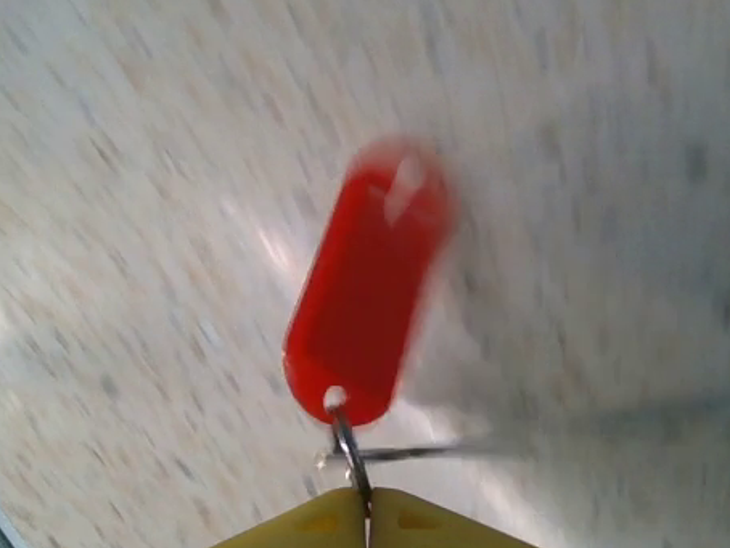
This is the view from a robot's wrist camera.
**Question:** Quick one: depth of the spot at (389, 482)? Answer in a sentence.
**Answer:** The spot at (389, 482) sits about 12.8 cm away.

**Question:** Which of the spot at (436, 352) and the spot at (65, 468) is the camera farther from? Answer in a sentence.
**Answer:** The spot at (65, 468), it's more distant.

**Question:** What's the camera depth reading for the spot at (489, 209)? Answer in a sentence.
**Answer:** It's about 11.4 cm away.

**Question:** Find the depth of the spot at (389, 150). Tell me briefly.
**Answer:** About 12.0 cm from the camera.

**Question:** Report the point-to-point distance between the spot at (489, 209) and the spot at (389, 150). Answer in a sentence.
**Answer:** I get 2.2 cm.

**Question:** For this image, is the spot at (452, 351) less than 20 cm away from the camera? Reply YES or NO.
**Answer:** YES

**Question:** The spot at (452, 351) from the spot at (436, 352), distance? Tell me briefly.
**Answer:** Straight line: 0.3 cm.

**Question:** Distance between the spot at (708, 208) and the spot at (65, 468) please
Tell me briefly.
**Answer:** Approximately 16.2 cm.

